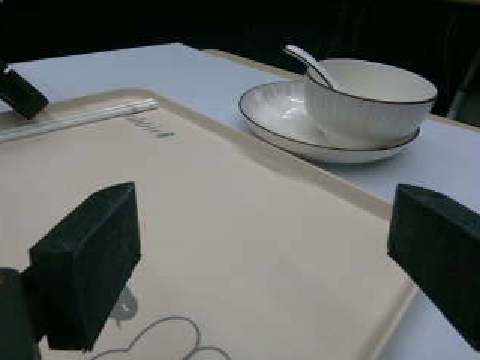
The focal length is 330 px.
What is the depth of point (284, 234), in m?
0.222
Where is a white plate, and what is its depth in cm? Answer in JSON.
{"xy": [270, 102], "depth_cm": 38.9}
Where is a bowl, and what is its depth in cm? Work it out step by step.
Pixel: (371, 116)
Edges: (304, 99), (430, 111)
Span in pixels = sqrt((430 - 304)^2 + (111 - 99)^2) = 127 px
Physical span ≈ 10.6 cm
Distance = focal length * physical span / span in pixels = 330 * 10.6 / 127 = 27.5 cm
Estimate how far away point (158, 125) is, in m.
0.359
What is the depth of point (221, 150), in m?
0.316
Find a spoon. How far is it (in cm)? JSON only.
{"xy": [324, 72], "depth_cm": 32.0}
